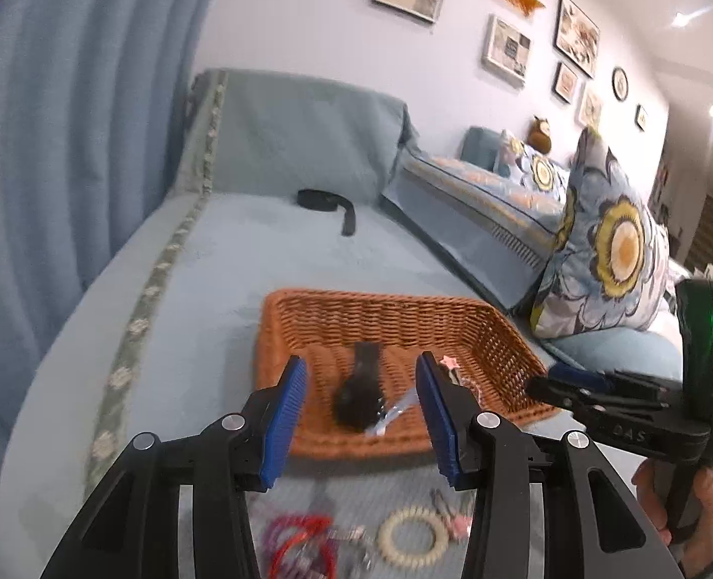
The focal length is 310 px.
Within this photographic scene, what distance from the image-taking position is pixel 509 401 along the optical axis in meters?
0.311

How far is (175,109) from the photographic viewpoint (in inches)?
32.64

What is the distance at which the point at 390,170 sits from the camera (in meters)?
1.094

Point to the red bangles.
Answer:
(302, 560)

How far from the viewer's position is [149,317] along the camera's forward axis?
0.333m

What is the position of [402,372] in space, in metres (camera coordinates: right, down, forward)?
(0.050, 0.091, 0.327)

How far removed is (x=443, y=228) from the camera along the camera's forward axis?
80.4 centimetres

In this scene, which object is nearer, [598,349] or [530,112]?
[598,349]

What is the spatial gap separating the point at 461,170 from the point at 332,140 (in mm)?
460

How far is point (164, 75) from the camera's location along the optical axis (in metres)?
0.644

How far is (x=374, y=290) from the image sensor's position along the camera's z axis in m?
0.523

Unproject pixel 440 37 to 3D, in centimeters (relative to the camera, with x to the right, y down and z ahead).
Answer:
(37.3, -113.7, 102.1)

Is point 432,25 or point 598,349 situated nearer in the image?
point 598,349

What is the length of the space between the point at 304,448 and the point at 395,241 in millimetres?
669

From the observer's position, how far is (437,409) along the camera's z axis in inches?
3.65

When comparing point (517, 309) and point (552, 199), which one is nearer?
point (517, 309)

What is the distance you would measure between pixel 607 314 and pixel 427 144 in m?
1.136

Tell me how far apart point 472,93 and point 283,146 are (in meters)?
0.963
